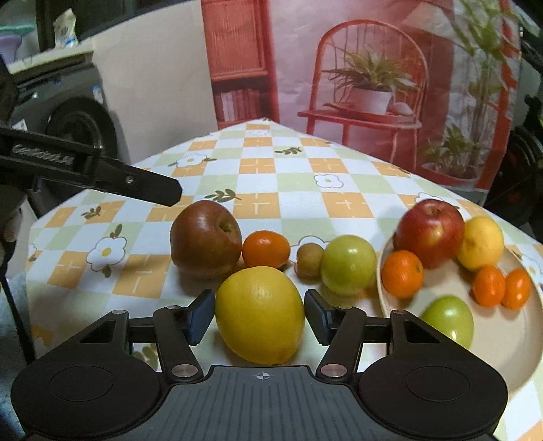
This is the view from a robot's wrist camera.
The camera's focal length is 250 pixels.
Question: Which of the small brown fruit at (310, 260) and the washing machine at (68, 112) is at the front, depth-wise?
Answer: small brown fruit

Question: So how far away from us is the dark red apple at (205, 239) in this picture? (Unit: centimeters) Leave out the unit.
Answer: 18.5

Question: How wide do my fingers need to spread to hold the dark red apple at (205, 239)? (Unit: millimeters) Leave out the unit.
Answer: 59

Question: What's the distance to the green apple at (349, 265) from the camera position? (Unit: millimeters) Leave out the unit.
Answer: 173

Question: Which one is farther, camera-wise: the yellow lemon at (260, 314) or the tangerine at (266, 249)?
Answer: tangerine

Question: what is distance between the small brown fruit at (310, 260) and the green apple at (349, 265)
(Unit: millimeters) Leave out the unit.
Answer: 36

